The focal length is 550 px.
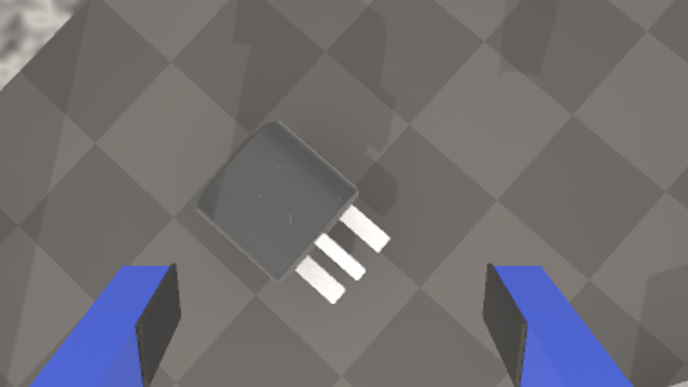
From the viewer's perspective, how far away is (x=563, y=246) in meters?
0.19

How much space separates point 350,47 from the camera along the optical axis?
19.4cm

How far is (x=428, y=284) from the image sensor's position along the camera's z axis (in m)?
0.19

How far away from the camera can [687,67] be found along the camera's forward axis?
0.19 m

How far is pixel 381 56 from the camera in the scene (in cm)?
19.3

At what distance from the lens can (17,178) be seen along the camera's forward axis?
196 millimetres

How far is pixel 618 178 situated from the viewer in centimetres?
18.7

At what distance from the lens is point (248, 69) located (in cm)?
19.5
